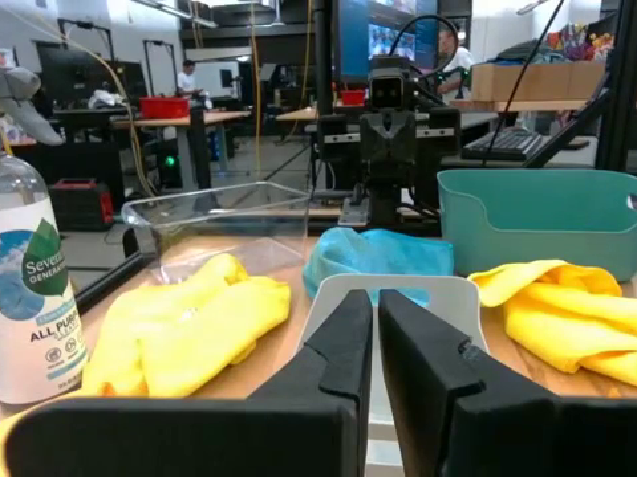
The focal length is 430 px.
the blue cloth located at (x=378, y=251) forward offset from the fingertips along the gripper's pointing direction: 38.6 cm
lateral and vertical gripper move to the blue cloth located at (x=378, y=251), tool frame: right 4.2 cm, then down 13.0 cm
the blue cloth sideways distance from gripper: right 4.2 cm
